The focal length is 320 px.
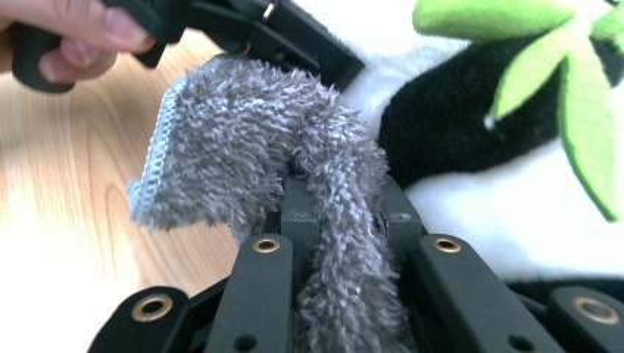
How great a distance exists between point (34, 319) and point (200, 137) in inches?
4.74

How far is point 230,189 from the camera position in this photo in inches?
3.92

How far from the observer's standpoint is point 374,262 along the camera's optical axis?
0.242 ft

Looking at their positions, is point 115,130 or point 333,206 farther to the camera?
point 115,130

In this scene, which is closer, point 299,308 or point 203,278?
point 299,308

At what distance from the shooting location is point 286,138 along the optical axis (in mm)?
97

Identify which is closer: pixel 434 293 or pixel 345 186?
pixel 434 293

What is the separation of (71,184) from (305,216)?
0.159 metres

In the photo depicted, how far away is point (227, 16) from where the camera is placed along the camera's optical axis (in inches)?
4.84

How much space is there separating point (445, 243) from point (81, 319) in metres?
0.154

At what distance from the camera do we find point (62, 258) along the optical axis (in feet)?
0.498

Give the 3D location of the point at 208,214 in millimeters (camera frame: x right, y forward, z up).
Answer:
(-32, 100, -12)

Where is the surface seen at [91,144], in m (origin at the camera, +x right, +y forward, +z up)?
(-0.129, 0.186, 0.018)

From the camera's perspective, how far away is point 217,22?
122 millimetres

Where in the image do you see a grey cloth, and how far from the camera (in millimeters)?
[243,161], 98 millimeters

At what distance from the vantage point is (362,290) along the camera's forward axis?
0.232 feet

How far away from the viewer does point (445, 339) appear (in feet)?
0.198

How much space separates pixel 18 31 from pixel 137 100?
7.2 centimetres
